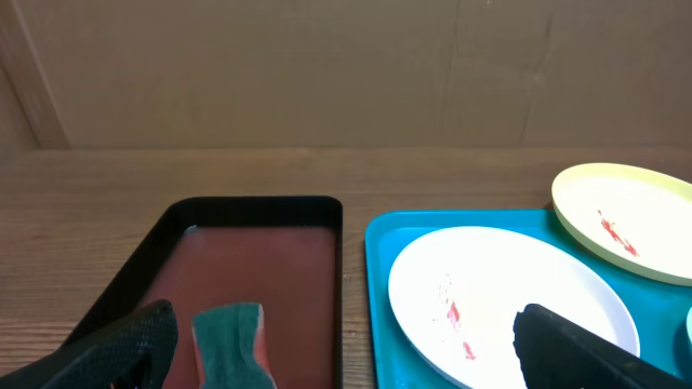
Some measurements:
1. If the gripper and the sponge seen at (x=229, y=325) were listed in the camera's left-to-right order, would the sponge seen at (x=229, y=325) come first?
yes
2. To get the plate seen at (x=471, y=271) more centred, should the arm rotate the camera a bit left?
no
3. Would someone who claims the sponge seen at (x=229, y=325) lies left of the image centre be mistaken?
no
4. After spinning the image a half circle, would the tray seen at (x=656, y=302) lie right or left of centre?
left
